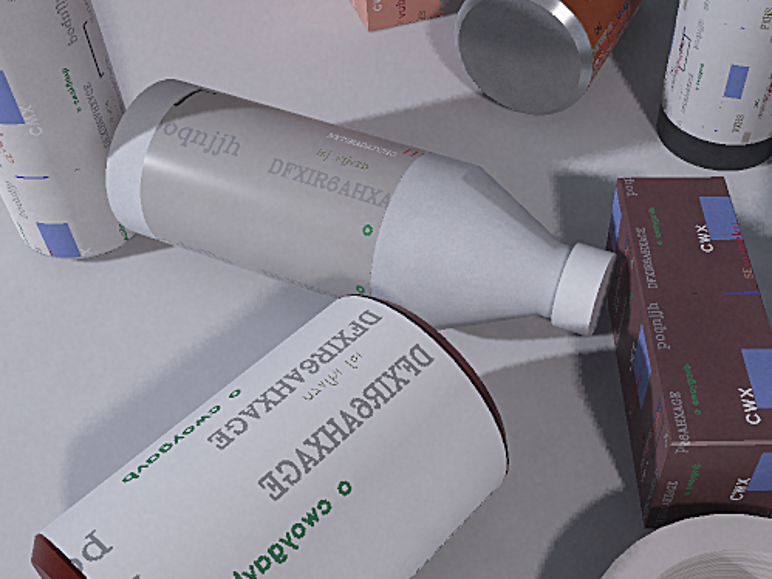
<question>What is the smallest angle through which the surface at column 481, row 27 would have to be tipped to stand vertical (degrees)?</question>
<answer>about 0 degrees</answer>
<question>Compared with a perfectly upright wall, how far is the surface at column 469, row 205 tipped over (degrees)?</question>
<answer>about 63 degrees</answer>
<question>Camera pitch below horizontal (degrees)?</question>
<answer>about 48 degrees</answer>
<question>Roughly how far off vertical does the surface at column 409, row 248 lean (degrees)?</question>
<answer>about 41 degrees</answer>
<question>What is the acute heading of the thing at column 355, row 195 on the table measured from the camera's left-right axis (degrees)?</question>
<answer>about 26 degrees</answer>
